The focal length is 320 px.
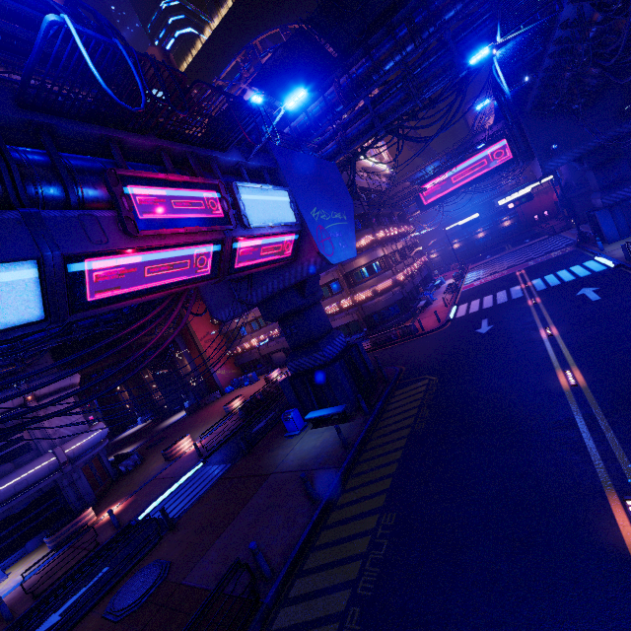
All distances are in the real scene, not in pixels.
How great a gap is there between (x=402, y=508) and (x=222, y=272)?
9.24 m

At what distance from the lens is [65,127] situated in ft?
23.6

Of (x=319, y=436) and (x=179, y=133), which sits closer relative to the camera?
(x=179, y=133)

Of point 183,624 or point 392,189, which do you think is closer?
point 183,624

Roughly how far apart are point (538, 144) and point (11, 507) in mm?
44014

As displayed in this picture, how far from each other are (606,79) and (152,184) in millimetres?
25324

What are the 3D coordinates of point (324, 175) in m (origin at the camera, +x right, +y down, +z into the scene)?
(0.54, -8.07, 18.12)

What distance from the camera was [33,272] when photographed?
20.1ft

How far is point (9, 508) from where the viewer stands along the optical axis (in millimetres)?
18609

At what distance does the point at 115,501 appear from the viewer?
66.4 ft

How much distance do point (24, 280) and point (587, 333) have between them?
19.1 meters

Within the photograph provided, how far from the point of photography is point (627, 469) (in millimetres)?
7156

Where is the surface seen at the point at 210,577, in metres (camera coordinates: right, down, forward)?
(-3.23, 8.05, 9.70)

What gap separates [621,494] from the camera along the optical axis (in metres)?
6.70

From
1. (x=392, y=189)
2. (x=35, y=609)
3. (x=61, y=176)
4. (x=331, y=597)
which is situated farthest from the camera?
(x=392, y=189)

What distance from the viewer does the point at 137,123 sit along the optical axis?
28.8 ft

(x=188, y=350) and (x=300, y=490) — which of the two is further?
(x=188, y=350)

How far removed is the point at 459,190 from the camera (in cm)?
4609

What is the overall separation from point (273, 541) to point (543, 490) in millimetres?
7769

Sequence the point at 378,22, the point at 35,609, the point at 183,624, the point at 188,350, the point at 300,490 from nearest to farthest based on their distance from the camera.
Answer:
the point at 183,624
the point at 300,490
the point at 35,609
the point at 378,22
the point at 188,350

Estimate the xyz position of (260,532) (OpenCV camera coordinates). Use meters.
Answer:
(-1.84, 7.33, 10.63)

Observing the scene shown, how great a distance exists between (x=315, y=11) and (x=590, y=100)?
19.4 meters

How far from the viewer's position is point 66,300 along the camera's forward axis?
6828 millimetres
